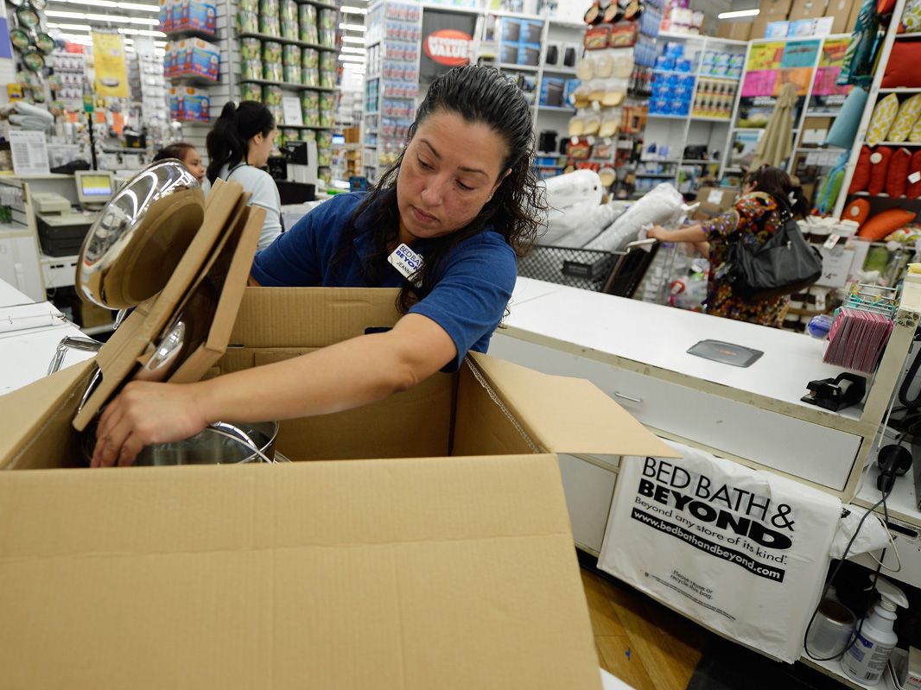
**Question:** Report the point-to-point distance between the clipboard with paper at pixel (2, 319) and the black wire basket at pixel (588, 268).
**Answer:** Roughly 1.89 m.

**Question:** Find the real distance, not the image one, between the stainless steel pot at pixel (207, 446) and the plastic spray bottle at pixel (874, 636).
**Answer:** Roughly 1.52 m.

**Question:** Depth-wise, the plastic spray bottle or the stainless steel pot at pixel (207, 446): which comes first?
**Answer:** The stainless steel pot.

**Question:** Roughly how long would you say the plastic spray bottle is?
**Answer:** Roughly 0.23 m.

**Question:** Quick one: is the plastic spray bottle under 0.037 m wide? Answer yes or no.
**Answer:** No.

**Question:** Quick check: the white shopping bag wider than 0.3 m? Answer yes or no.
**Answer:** Yes.

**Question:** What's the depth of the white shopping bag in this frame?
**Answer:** Roughly 1.62 m.

